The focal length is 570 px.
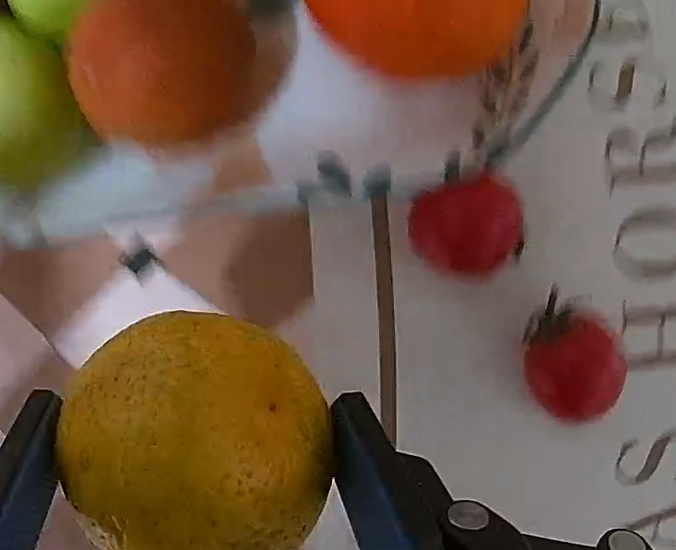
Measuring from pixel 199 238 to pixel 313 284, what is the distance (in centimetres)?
4.2

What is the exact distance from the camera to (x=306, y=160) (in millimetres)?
164

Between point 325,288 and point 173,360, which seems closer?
point 173,360

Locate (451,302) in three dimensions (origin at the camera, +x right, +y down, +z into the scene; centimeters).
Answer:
(3.5, 0.8, 17.0)

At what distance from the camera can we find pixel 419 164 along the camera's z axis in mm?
149

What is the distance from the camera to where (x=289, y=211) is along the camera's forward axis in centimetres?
18.1

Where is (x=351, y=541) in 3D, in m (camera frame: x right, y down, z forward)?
(0.008, 0.086, 0.171)

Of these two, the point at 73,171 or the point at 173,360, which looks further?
the point at 73,171

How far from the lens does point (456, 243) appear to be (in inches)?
5.85

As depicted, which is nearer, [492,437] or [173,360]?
[173,360]

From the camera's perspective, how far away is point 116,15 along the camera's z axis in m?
0.129

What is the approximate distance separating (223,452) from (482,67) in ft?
0.374

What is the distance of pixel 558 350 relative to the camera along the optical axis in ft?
0.467

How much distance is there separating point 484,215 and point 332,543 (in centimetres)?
11.2

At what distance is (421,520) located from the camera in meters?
0.075

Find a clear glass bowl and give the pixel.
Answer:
(560,65)

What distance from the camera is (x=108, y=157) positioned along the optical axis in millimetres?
185

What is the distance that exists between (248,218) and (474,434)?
10.0cm
